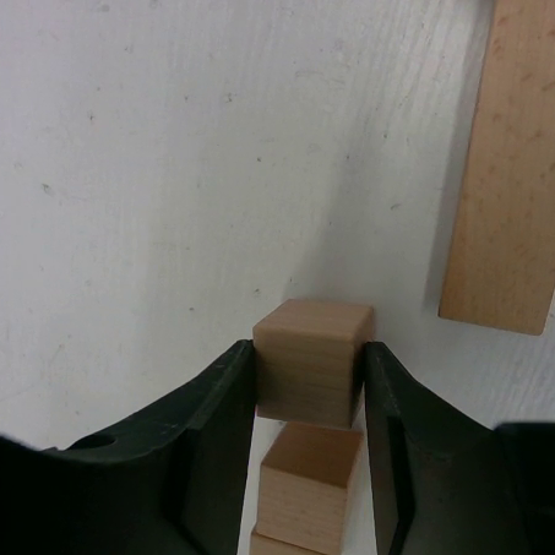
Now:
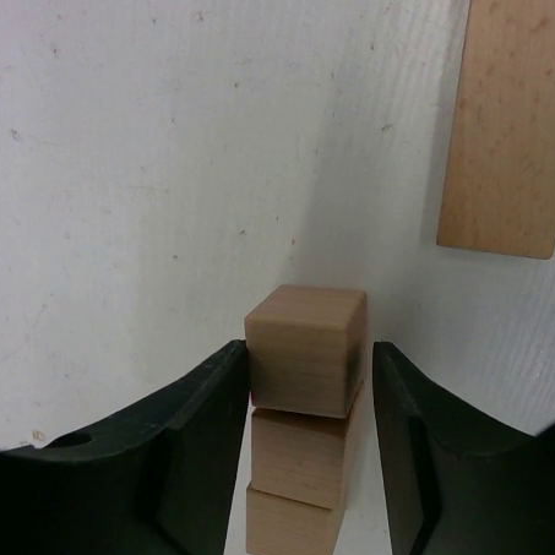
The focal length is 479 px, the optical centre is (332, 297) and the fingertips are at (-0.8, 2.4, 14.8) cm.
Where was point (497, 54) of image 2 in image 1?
[498, 157]
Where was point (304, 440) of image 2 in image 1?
[309, 491]
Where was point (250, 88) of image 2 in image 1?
[272, 164]
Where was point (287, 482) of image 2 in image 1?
[291, 528]
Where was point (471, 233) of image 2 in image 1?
[470, 309]
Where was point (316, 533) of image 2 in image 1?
out of view
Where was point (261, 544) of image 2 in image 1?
out of view
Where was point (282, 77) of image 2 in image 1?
[302, 156]
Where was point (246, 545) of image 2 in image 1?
out of view
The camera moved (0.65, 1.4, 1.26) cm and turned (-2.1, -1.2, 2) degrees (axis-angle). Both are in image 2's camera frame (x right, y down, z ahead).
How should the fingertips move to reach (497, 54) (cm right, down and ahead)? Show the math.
Match in image 1: (498, 157)
Lens distortion: small
Without the rotation = (498, 157) rotated by (2.1, 1.2, -2) degrees = (506, 131)
Parallax in y = 131 - 54 = 77 px
Pixels from centre = 131 - 297 = -166 px
Depth = (focal length × move down - pixels from centre × move ahead) / parallax = (479 × 1.4 - (-166) × 1.26) / 77 = (670.6 - (-209.16)) / 77 = 879.76 / 77 = 11.4 cm
Right of the camera = (x - centre x) × depth / focal length = (497 - 332) × 11.4 / 479 = 3.9 cm
Down from the camera = (y - centre y) × depth / focal length = (54 - 297) × 11.4 / 479 = -5.8 cm
Offset = (right, down, depth) - fingertips = (3.9, -5.8, 11.4) - (-0.8, 2.4, 14.8) = (4.7, -8.2, -3.4) cm
Between the fingers? no
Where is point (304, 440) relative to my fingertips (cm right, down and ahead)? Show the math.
Match in image 1: (309, 491)
Lens distortion: small
Without the rotation = (309, 491) rotated by (2.1, 1.2, -2) degrees = (326, 471)
Parallax in y = 471 - 440 = 31 px
Pixels from centre = 471 - 297 = 174 px
Depth = (focal length × move down - pixels from centre × move ahead) / parallax = (479 × 1.4 - 174 × 1.26) / 31 = (670.6 - 219.24) / 31 = 451.36 / 31 = 14.6 cm
Right of the camera = (x - centre x) × depth / focal length = (304 - 332) × 14.6 / 479 = -0.9 cm
Down from the camera = (y - centre y) × depth / focal length = (440 - 297) × 14.6 / 479 = 4.4 cm
Offset = (right, down, depth) - fingertips = (-0.9, 4.4, 14.6) - (-0.8, 2.4, 14.8) = (-0.1, 2.0, -0.2) cm
Between the fingers? maybe
